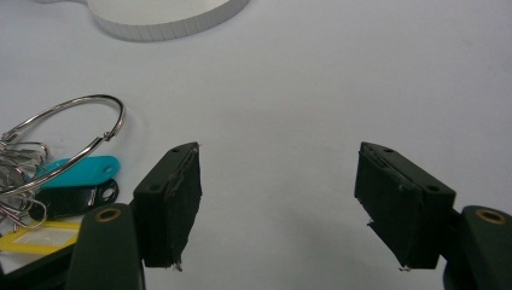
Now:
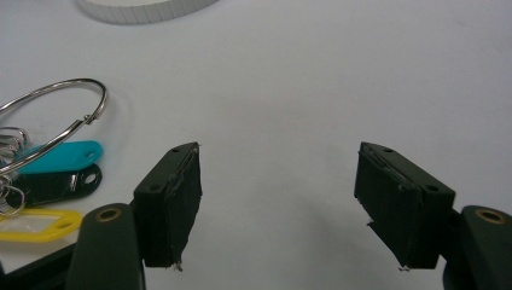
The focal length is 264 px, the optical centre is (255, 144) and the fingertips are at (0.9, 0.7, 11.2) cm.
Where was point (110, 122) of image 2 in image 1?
[127, 137]
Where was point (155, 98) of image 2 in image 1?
[169, 114]
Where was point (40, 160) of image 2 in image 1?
[62, 175]
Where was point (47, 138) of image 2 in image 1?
[67, 152]
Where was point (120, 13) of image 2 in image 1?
[136, 31]
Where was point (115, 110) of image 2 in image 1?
[131, 126]
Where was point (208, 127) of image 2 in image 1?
[216, 138]
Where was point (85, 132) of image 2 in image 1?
[104, 148]
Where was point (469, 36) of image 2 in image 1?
[475, 54]
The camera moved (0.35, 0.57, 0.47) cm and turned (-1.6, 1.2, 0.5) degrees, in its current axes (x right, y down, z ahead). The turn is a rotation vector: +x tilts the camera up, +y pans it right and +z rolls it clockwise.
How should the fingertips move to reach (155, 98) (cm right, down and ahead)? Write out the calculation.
Same point in image 1: (169, 114)
Lens distortion: small
Corrected for the turn = (169, 114) rotated by (1.6, -1.2, -0.5) degrees = (162, 107)
Disparity in y = 107 - 98 = 9 px, too small to triangulate
Depth ≈ 17.6 cm
Right of the camera = (x - centre x) × depth / focal length = (155 - 255) × 17.6 / 264 = -6.7 cm
Down from the camera = (y - centre y) × depth / focal length = (98 - 144) × 17.6 / 264 = -3.1 cm
Offset = (right, down, depth) - fingertips = (-6.7, -3.1, 17.6) - (0.9, 0.7, 11.2) = (-7.6, -3.8, 6.4) cm
Would the fingertips close on that exact spot? no
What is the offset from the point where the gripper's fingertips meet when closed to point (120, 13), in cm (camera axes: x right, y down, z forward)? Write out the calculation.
Same point in image 1: (136, 31)
Lens distortion: small
Corrected for the turn = (136, 31) rotated by (1.6, -1.2, -0.5) degrees = (127, 22)
Disparity in y = 22 - 13 = 9 px, too small to triangulate
Depth ≈ 21.8 cm
Right of the camera ≈ -11.3 cm
Down from the camera ≈ -10.9 cm
Offset = (right, down, depth) - fingertips = (-11.3, -10.9, 21.8) - (0.9, 0.7, 11.2) = (-12.2, -11.6, 10.6) cm
Would the fingertips close on that exact spot? no
